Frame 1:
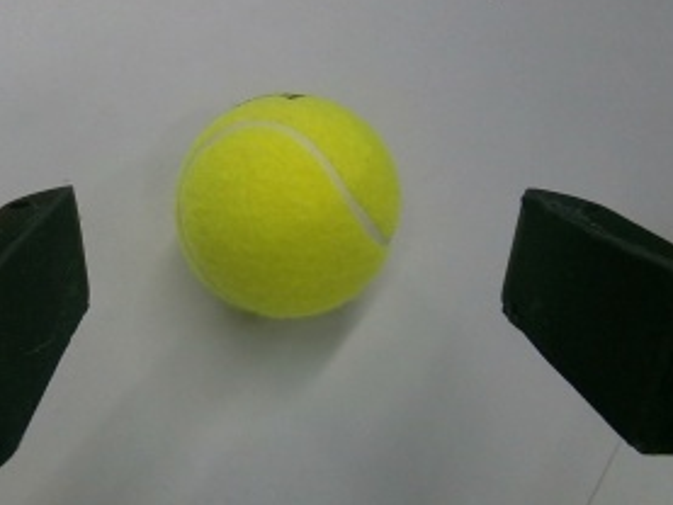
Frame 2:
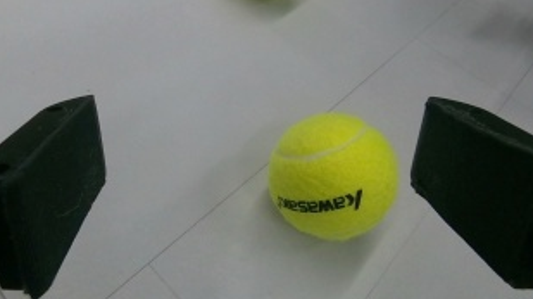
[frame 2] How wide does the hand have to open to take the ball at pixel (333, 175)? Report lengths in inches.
2.4
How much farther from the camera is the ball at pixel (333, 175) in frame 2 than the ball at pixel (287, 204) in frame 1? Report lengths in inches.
1.6
